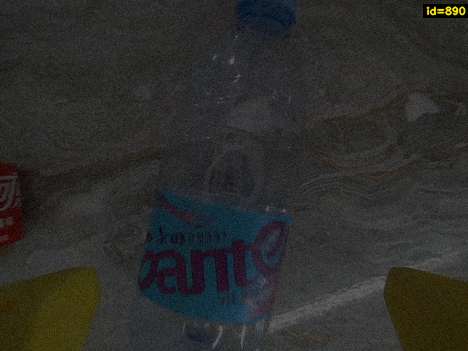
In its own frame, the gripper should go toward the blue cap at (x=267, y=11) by 12 mm right and 84 mm up.
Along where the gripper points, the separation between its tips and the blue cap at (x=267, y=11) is 93 mm.
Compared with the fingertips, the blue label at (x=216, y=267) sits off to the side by 10 mm left.
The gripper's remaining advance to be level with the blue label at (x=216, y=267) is 21 mm.
